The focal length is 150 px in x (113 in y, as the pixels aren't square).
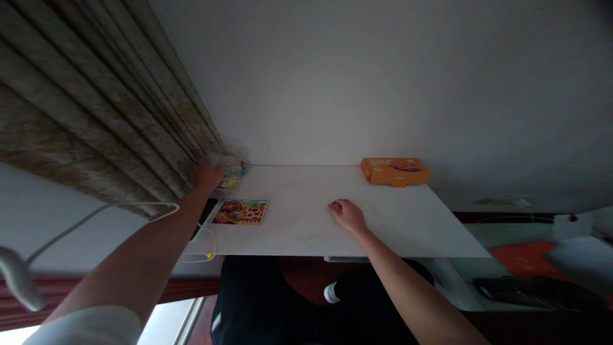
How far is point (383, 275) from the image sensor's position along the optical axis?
0.31 m

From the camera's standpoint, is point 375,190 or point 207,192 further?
point 375,190

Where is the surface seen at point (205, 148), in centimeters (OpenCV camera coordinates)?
(-37.3, -12.5, 56.3)

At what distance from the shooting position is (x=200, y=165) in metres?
0.46

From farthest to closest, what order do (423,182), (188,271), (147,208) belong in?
(423,182) > (188,271) > (147,208)

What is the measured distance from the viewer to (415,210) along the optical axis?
0.50m

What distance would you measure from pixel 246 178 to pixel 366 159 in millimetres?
534

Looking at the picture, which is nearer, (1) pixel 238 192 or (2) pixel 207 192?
(2) pixel 207 192

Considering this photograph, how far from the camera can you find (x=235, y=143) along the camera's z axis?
1.991 ft

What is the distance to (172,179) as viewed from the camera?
43.1 cm

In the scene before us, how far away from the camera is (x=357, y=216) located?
1.431 ft

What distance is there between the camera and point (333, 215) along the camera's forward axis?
1.506 feet

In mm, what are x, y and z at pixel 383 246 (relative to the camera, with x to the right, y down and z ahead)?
(185, 228, 347)

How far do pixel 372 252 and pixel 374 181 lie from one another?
33.3 cm

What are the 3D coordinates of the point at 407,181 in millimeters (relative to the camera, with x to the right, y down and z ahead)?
(406, 42, 584)

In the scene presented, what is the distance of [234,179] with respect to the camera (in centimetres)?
56.1

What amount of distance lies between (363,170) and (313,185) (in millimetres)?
246

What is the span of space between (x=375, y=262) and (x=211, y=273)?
527 mm

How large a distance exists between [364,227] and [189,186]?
0.58 meters

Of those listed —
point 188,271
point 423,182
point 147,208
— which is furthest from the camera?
point 423,182

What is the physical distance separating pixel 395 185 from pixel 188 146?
778mm

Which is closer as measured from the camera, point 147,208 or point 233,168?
point 147,208

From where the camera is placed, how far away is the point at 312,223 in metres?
0.47
